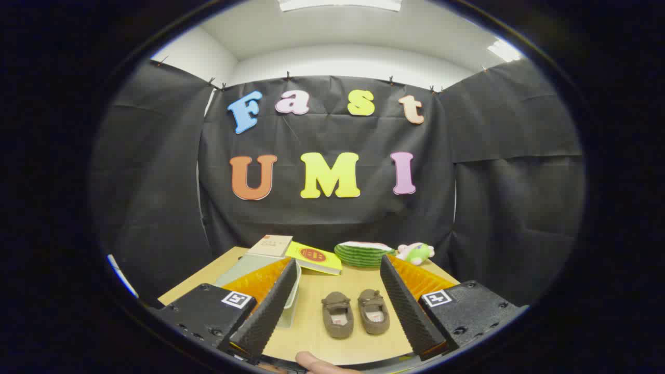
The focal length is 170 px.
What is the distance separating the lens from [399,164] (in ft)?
3.117

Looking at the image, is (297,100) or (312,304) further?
(297,100)

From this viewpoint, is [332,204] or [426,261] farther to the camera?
[332,204]

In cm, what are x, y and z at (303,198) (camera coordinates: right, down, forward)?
(-19.6, 6.0, 96.3)

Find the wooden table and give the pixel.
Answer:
[317,332]

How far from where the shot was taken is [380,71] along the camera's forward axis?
969mm

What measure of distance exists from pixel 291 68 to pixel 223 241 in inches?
64.56

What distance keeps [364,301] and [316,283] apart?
27.8 centimetres

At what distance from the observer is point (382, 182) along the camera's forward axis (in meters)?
0.956

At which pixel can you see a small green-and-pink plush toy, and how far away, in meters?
[415,252], 0.644 meters

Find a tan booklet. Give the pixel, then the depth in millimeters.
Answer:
(270, 245), 725 millimeters

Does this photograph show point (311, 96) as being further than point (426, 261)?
Yes

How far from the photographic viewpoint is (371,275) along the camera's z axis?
66.1 cm

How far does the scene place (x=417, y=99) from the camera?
37.24 inches

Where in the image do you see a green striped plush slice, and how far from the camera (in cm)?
(363, 253), 67.8 cm

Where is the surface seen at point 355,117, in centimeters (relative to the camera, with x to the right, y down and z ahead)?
(11.6, -52.2, 97.1)

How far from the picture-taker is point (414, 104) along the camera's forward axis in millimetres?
938

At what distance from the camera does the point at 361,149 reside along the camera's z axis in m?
0.973

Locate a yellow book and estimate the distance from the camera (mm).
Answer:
(315, 257), 707 mm

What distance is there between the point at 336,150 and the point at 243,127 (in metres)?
0.681

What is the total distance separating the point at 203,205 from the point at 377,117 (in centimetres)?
142.5

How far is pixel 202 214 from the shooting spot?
926 millimetres
